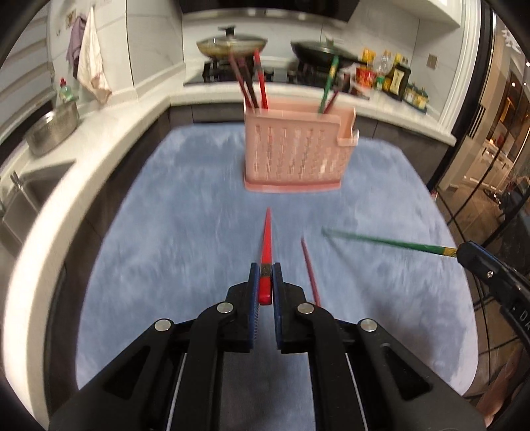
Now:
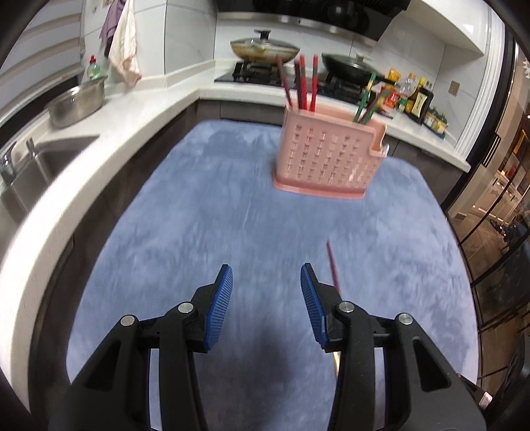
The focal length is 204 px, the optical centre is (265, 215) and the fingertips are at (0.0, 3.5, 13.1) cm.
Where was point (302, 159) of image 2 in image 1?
[268, 159]
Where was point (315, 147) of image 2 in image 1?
[278, 145]
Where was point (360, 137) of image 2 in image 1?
[325, 128]
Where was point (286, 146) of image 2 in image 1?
[250, 148]
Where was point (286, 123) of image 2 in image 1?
[246, 126]
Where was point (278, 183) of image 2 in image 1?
[249, 184]
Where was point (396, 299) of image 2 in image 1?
[379, 290]
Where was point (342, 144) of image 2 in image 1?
[306, 138]
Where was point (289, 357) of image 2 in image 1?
[270, 358]
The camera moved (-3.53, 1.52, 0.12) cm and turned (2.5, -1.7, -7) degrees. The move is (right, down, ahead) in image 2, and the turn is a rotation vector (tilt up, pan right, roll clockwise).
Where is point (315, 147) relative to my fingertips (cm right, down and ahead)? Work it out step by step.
Same point in image 1: (278, 145)
Lens distortion: too large to triangulate
Depth by eye ≈ 29.0 cm
Right of the camera ≈ 7.5 cm
Down from the camera ≈ -10.2 cm
Offset = (right, down, depth) − fingertips = (7.5, -10.2, 29.0) − (0.0, 3.5, 13.1) = (7.5, -13.7, 15.9) cm
Between the fingers? no
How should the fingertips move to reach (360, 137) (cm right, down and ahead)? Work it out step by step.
Same point in image 1: (325, 128)
Lens distortion: too large to triangulate
Depth by eye ≈ 26.8 cm
Right of the camera ≈ 14.4 cm
Down from the camera ≈ -11.7 cm
Offset = (right, down, depth) − fingertips = (14.4, -11.7, 26.8) − (0.0, 3.5, 13.1) = (14.4, -15.2, 13.7) cm
Between the fingers? no
